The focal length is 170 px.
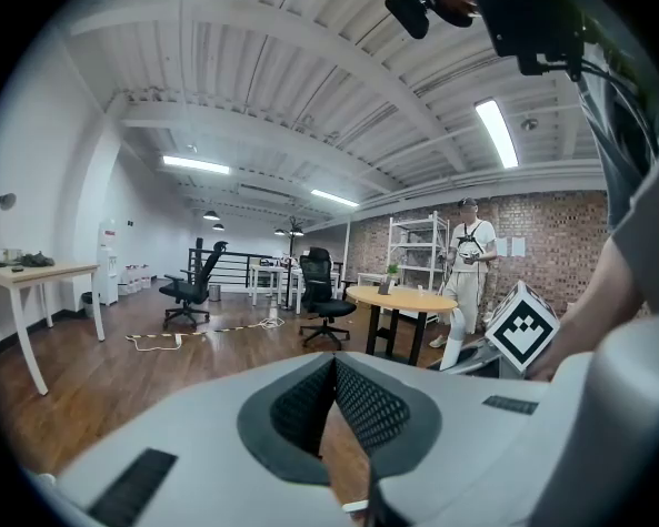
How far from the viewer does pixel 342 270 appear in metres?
6.333

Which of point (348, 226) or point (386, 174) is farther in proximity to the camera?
point (348, 226)

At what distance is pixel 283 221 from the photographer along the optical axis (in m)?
7.095

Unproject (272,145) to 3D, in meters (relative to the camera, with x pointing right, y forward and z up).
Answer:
(-0.989, 2.487, 2.026)

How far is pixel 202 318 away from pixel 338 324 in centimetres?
228.1

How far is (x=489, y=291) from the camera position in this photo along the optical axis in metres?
2.421

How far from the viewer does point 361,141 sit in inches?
106.71

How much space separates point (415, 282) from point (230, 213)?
6.880m

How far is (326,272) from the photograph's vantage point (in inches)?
99.02

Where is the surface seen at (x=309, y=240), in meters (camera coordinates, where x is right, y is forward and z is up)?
(-0.983, 8.146, 1.146)

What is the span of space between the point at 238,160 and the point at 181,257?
187.32 inches

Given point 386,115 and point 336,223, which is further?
point 336,223

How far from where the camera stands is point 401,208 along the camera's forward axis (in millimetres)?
4343

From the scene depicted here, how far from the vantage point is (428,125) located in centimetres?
164.6

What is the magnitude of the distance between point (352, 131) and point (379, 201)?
235.4 centimetres

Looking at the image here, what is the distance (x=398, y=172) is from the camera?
3.586 m

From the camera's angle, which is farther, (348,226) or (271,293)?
(348,226)
